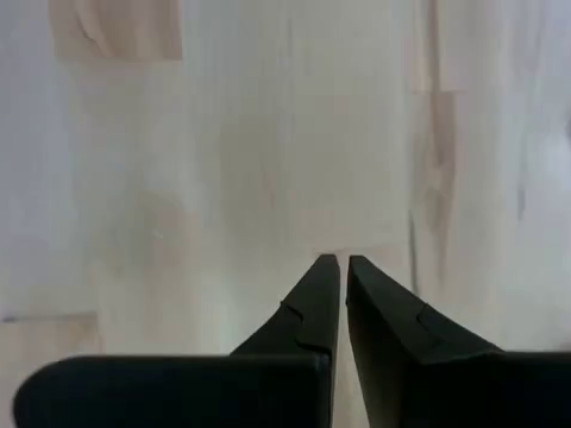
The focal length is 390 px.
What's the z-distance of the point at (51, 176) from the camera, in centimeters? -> Roughly 14.8 centimeters.
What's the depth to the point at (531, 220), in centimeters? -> It's 17.3 centimeters away.
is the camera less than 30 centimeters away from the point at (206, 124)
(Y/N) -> Y.
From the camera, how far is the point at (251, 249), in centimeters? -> I'd say 16.0 centimeters.
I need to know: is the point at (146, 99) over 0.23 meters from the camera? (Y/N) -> N.
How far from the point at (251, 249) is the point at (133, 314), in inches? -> Roughly 2.1 inches.
